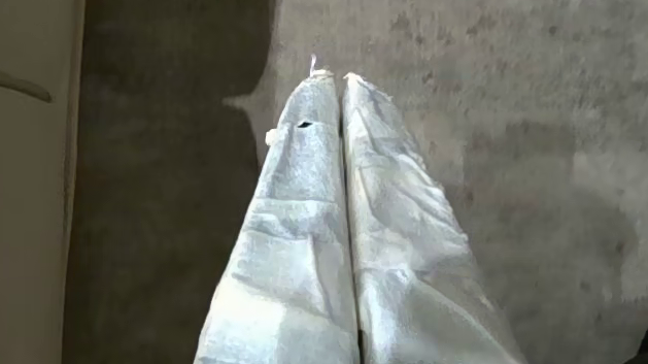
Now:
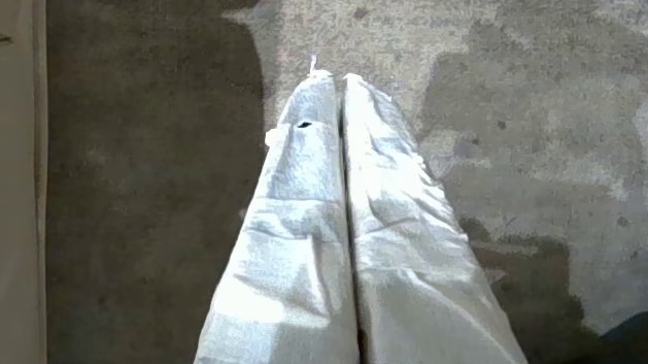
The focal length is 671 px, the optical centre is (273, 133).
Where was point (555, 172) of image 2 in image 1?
[520, 240]
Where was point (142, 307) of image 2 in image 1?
out of view
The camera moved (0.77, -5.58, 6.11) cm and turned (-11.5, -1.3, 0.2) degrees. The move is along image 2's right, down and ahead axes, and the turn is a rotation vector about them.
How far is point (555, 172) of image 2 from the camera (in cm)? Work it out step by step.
Match in image 1: (520, 240)
Lens distortion: small
With the camera's turn undone = (520, 240) rotated by (11.5, 1.3, -0.2) degrees = (535, 104)
Shift in y = 104 - 172 = -68 px
Pixels from centre = 104 - 133 = -29 px
Depth = (focal length * move down - pixels from centre * move ahead) / shift = (671 * (-5.58) - (-29) * 6.11) / (-68) = (-3744.18 - (-177.19)) / (-68) = -3566.99 / (-68) = 52.5 cm
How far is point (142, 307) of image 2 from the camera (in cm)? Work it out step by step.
Match in image 1: out of view, so can't triangulate
Depth by eye ~ 55.6 cm
